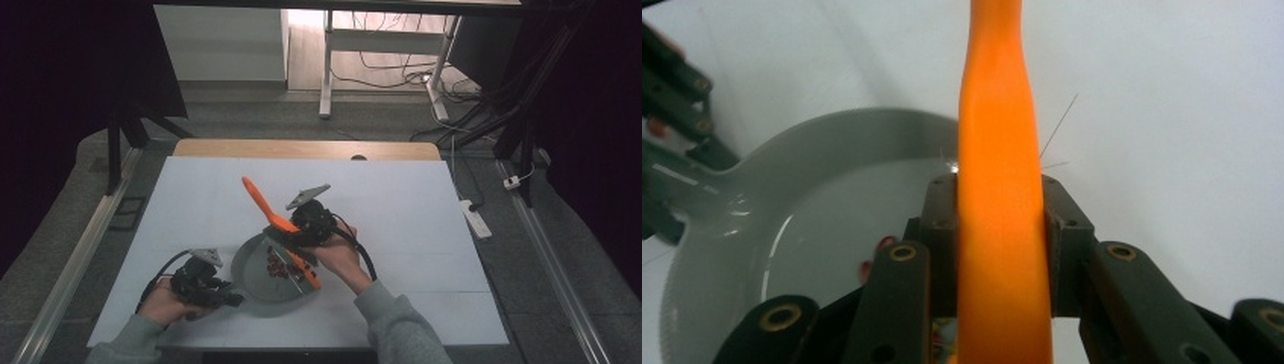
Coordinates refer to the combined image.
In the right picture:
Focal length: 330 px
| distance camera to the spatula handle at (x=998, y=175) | 0.089 meters |
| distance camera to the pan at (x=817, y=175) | 0.202 meters |
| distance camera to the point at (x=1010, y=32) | 0.108 meters |
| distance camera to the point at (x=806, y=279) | 0.183 meters |
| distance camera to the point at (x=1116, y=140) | 0.205 meters |
